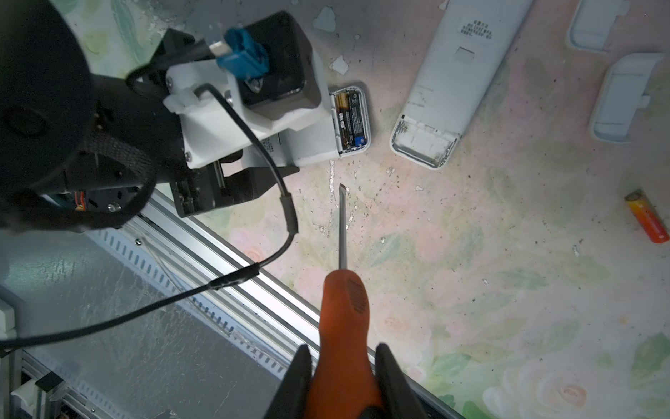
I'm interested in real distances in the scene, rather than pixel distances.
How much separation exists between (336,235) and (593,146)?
9.19 inches

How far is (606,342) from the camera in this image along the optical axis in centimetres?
22.8

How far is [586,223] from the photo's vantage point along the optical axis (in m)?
0.208

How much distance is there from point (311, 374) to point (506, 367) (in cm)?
29.3

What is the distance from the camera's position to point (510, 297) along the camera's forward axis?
0.786ft

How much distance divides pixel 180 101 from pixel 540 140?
0.263 meters

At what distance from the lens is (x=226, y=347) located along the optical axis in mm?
355

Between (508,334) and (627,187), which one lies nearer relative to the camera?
(627,187)

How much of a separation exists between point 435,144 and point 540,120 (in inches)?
3.25

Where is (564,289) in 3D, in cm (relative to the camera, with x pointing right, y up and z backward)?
(22.2, -7.2, -22.6)

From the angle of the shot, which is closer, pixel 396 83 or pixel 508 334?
pixel 396 83

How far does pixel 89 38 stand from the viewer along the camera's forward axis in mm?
281

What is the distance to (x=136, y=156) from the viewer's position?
12.4 cm

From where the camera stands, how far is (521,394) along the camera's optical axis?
264mm

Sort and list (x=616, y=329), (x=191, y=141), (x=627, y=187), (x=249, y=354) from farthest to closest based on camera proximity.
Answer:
(x=249, y=354) → (x=616, y=329) → (x=627, y=187) → (x=191, y=141)

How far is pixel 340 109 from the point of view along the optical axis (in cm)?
22.1

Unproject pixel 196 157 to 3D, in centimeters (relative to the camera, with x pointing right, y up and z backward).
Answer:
(-8.0, 2.8, -14.2)

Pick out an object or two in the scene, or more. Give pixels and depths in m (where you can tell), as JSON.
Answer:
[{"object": "orange battery", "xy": [646, 220]}, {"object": "screwdriver", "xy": [344, 302]}, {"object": "table", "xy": [474, 254], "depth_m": 0.238}]
